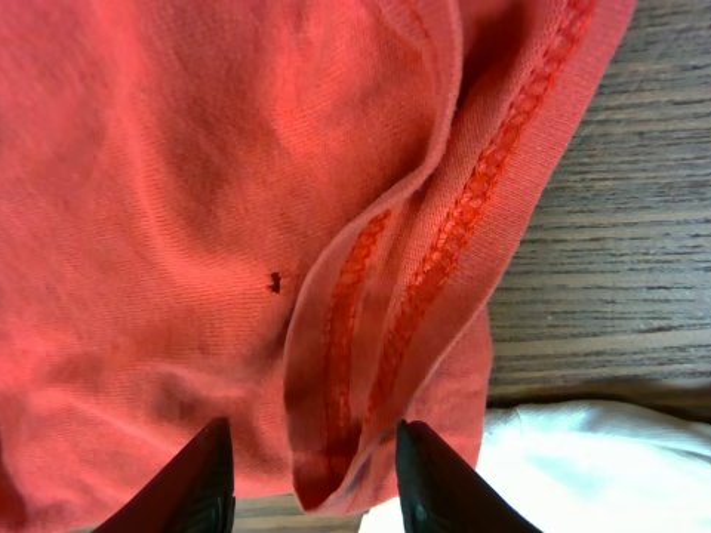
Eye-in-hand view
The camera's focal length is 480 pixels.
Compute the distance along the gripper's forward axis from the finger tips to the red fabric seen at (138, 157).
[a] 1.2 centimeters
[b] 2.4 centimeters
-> b
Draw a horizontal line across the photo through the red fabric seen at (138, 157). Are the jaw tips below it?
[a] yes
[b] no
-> a
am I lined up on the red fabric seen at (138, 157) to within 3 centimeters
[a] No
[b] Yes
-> a
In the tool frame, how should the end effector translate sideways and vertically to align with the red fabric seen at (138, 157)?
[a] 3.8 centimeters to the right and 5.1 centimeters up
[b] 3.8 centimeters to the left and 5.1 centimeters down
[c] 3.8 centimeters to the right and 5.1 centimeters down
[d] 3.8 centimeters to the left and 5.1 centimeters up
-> d
